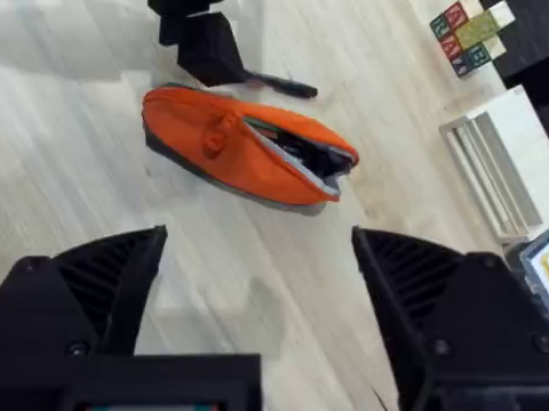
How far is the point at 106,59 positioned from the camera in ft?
1.466

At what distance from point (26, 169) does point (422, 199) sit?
471mm

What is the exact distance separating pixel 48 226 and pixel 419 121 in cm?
47.6

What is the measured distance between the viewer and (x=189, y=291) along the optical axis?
44.8cm

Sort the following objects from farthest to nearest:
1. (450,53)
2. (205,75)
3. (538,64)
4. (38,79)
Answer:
(538,64)
(450,53)
(38,79)
(205,75)

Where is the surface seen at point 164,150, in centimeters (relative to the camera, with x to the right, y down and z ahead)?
(-12.2, -6.1, 45.6)

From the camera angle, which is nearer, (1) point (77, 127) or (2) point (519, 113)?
(1) point (77, 127)

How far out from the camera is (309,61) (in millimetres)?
533

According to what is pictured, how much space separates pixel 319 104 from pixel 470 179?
0.238 m

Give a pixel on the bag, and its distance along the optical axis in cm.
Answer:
[227,136], 40.1 cm

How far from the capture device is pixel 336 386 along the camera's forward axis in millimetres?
492

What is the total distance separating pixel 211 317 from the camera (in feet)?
1.483

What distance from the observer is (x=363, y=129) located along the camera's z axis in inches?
21.54

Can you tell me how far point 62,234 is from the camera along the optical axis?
0.412 m

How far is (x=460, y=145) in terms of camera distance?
58.1 centimetres

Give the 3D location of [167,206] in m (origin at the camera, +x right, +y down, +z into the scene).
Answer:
(-0.117, 0.001, 0.451)

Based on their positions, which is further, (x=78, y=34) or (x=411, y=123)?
(x=411, y=123)

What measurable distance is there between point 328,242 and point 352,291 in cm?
6.6
